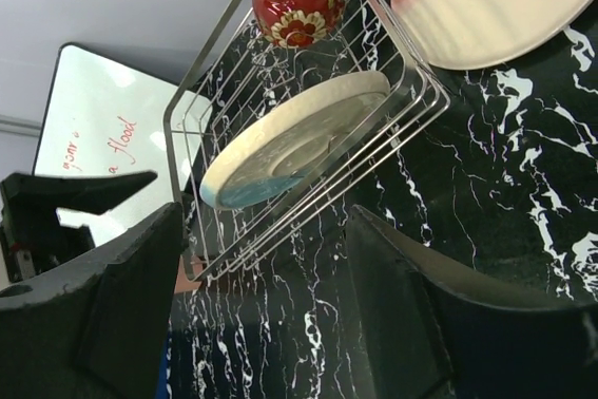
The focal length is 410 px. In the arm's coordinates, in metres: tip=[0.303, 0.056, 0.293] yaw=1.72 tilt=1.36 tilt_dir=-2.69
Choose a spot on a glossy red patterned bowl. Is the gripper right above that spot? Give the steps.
Glossy red patterned bowl: at (296, 0)
Spot straight below the gripper: (567, 254)
Error right in the image ≈ -0.165 m
Error up in the image ≈ 0.287 m
Image right, in the arm's axes = (cos(yaw), sin(yaw)) = (cos(1.72), sin(1.72)) = (-0.149, 0.989)
Image up, in the arm's axes = (-sin(yaw), cos(yaw)) = (-0.989, -0.149)
Move = error right · image right + error up · image up = -0.165 · (-0.149, 0.989) + 0.287 · (-0.989, -0.149) = (-0.259, -0.206) m
Target = tip + move = (0.303, 0.056) + (-0.259, -0.206) = (0.044, -0.150) m
Length of the move = √((-0.259)² + (-0.206)²) = 0.331 m
Lined up (within 0.02 m)? 0.331 ≥ 0.02, so no
